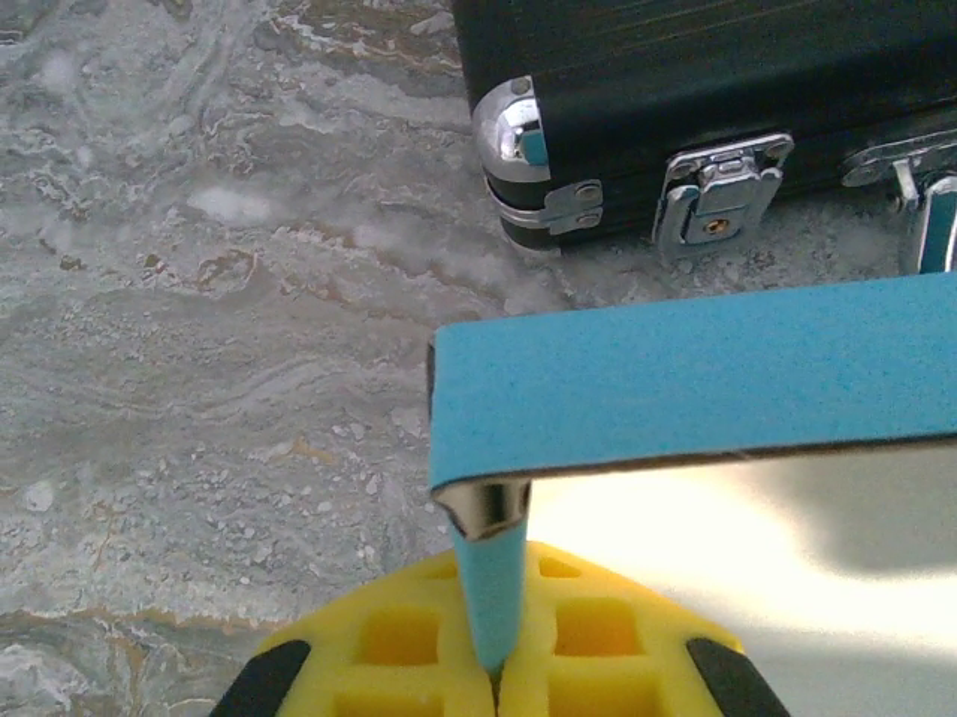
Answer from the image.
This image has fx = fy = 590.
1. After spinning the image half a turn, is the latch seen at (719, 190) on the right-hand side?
no
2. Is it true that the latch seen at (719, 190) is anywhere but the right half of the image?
no
